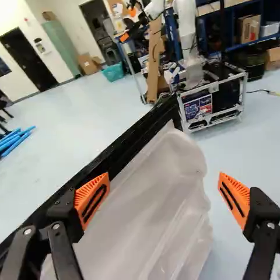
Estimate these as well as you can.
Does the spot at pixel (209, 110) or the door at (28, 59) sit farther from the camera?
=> The farther one is the door at (28, 59).
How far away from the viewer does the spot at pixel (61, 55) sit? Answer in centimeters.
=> Maybe 561.8 centimeters.
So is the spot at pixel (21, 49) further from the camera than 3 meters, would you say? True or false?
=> true
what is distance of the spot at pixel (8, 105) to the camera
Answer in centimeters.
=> Estimated at 647.1 centimeters.
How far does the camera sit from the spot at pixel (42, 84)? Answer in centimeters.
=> 624.4 centimeters or so.
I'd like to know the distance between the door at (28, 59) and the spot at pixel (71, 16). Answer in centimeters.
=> About 219.4 centimeters apart.
